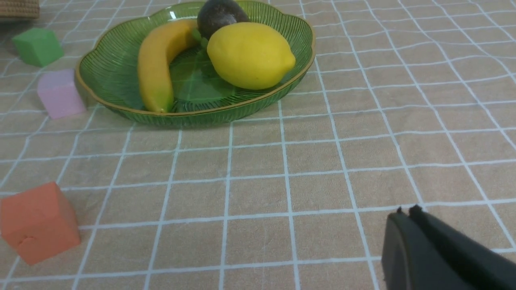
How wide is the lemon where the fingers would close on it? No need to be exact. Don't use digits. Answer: Eight centimetres.
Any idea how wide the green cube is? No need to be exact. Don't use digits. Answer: Five centimetres.
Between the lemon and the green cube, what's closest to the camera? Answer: The lemon.
